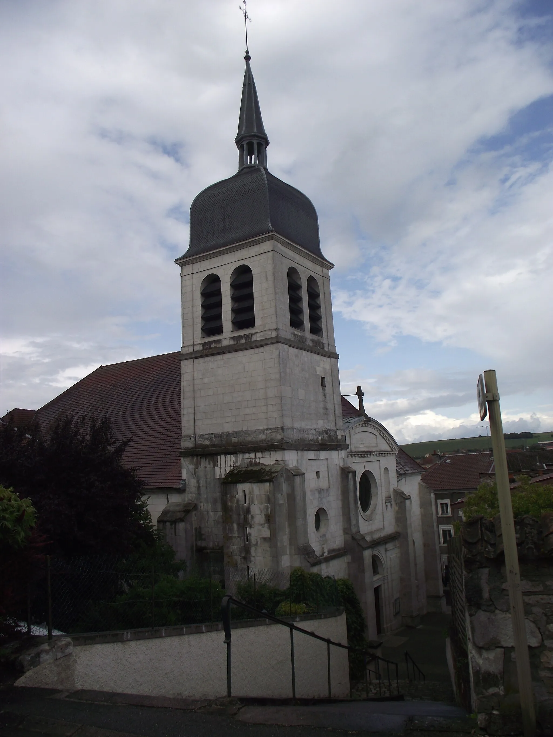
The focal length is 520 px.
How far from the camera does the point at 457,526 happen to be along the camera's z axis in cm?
1761

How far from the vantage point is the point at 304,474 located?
52.6ft

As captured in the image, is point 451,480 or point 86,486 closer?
point 86,486

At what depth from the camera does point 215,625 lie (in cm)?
935

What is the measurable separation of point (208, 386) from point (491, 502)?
9.99 m

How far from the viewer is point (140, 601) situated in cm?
935

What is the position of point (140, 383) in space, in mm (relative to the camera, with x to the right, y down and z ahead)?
(-6187, 676, 23844)

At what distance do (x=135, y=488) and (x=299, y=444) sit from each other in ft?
17.8

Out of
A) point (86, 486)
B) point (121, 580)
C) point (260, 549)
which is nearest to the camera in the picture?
point (121, 580)

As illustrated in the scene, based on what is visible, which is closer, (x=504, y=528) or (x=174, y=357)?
(x=504, y=528)

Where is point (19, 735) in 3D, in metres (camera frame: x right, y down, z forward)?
(-2.81, 4.02, 5.74)

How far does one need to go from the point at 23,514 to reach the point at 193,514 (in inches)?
391

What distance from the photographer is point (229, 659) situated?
695 cm

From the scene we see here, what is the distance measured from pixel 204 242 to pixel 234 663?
13.7 m

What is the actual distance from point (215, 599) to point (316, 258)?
12.7 meters

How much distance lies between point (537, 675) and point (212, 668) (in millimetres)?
5743

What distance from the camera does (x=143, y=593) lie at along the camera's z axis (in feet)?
31.6

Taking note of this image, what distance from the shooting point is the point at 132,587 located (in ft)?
32.8

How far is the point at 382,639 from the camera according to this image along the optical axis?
19859mm

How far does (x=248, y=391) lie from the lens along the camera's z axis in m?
16.8

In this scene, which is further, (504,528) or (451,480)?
(451,480)

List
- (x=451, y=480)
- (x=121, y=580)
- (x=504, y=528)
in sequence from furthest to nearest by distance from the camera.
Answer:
1. (x=451, y=480)
2. (x=121, y=580)
3. (x=504, y=528)

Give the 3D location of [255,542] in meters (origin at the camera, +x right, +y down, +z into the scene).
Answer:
(-0.62, 5.03, 15.09)
